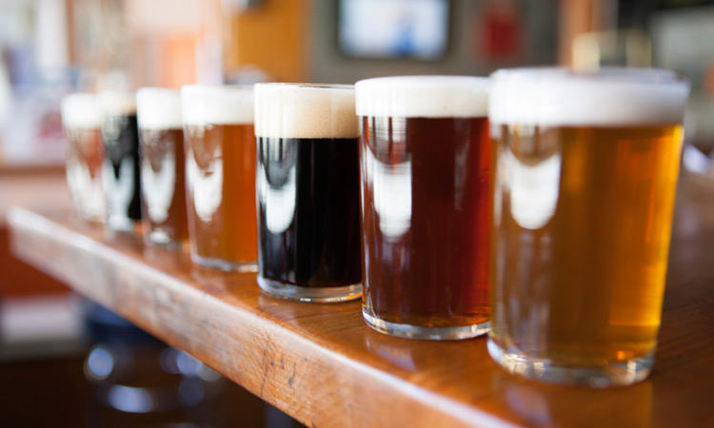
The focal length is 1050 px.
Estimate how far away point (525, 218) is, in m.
0.329
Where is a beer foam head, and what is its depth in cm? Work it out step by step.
Location: (587, 97)
Edges: (490, 99), (686, 97)
Span in the image = sqrt((686 - 490)^2 + (99 - 97)^2) = 196 px
True span: about 5.9 cm
Depth = focal length * true span / span in the image = 1050 * 5.9 / 196 = 31.6 cm
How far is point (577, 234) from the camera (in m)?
0.322
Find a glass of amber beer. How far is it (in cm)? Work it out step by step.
Location: (583, 220)
Edges: (571, 382), (591, 74)
Span in the image = sqrt((591 - 571)^2 + (382 - 74)^2) = 309 px
True span: about 9.5 cm
Depth = focal length * true span / span in the image = 1050 * 9.5 / 309 = 32.3 cm
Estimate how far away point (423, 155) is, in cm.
35.9
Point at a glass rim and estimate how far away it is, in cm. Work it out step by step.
Location: (591, 74)
Edges: (490, 74), (688, 80)
Span in the image = sqrt((688 - 490)^2 + (80 - 74)^2) = 198 px
True span: about 6.0 cm
Depth = focal length * true span / span in the image = 1050 * 6.0 / 198 = 31.8 cm
